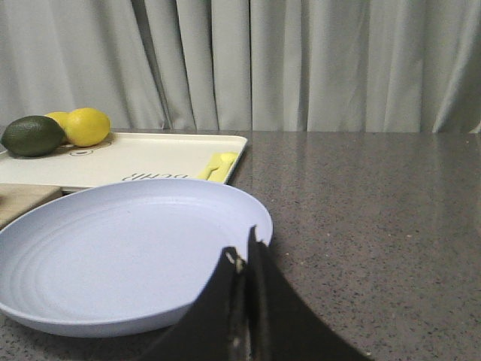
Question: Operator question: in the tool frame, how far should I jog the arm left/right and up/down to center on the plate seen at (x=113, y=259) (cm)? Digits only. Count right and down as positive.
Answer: (-11.1, 11.0)

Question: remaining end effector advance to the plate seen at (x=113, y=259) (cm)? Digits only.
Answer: 17.2

